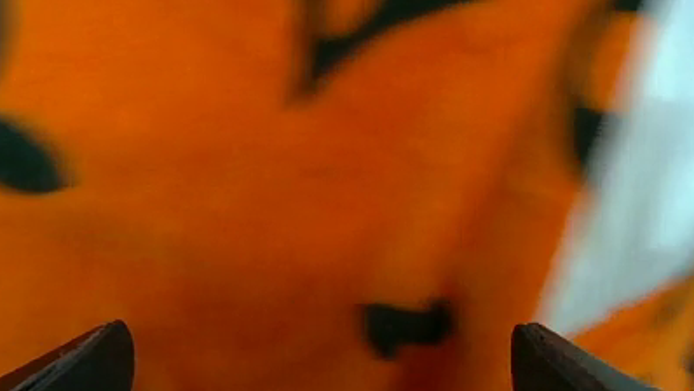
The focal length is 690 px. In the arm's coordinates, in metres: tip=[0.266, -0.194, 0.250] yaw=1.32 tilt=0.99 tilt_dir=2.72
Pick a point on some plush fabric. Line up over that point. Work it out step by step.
Plush fabric: at (251, 95)
Going straight down, the gripper lands at: (307, 332)
Gap right in the image ~ -0.015 m
Gap up in the image ~ 0.056 m
Image right, in the arm's axes = (cos(yaw), sin(yaw)) = (cos(1.32), sin(1.32)) = (0.248, 0.969)
Image up, in the arm's axes = (-sin(yaw), cos(yaw)) = (-0.969, 0.248)
Move = gap right * image right + gap up * image up = -0.015 * (0.248, 0.969) + 0.056 * (-0.969, 0.248) = (-0.058, -0.001) m
Target = tip + move = (0.266, -0.194) + (-0.058, -0.001) = (0.208, -0.195) m
Distance to move = sqrt((-0.058)**2 + (-0.001)**2) = 0.058 m
Already lined up (within 0.02 m)? 0.058 >= 0.02, so no
